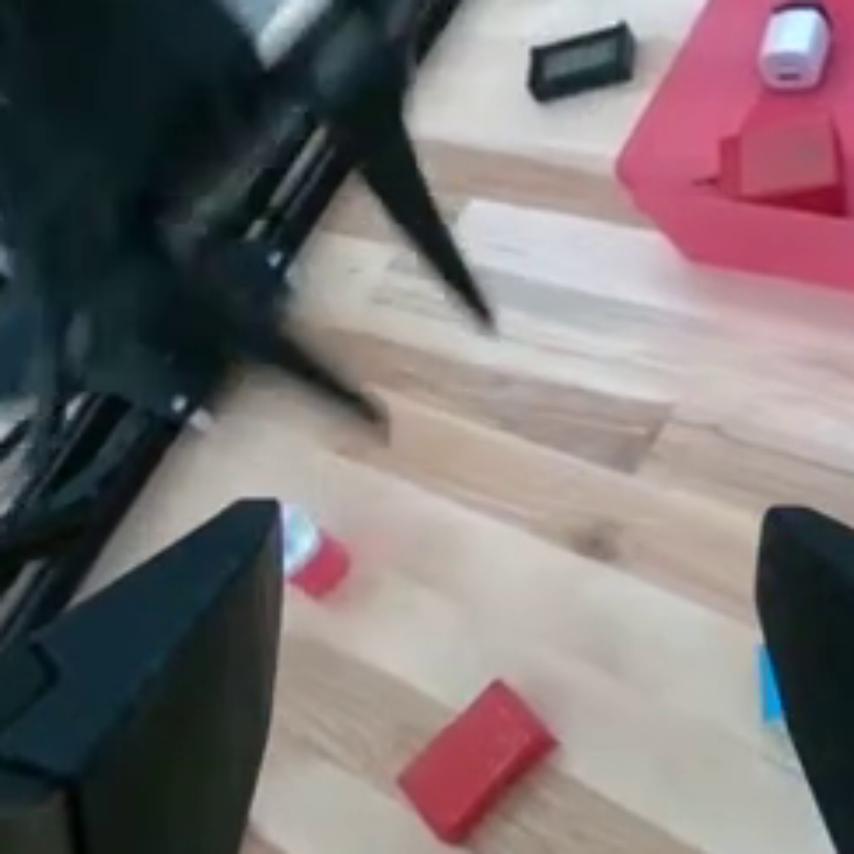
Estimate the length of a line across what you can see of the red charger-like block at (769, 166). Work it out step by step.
Physical size ≈ 5.6 cm
Opposite edges: (722, 166), (841, 166)
Size in pixels = 841 - 722 = 119 px
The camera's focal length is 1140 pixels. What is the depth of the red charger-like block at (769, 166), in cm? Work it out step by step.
Distance from the camera = focal length * physical size / size in pixels = 1140 * 5.6 / 119 = 53.6 cm
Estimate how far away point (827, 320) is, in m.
0.522
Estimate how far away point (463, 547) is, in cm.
55.2
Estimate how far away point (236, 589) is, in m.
0.086
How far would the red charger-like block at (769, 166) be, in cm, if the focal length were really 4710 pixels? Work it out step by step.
Distance from the camera = focal length * physical size / size in pixels = 4710 * 5.6 / 119 = 221.6 cm
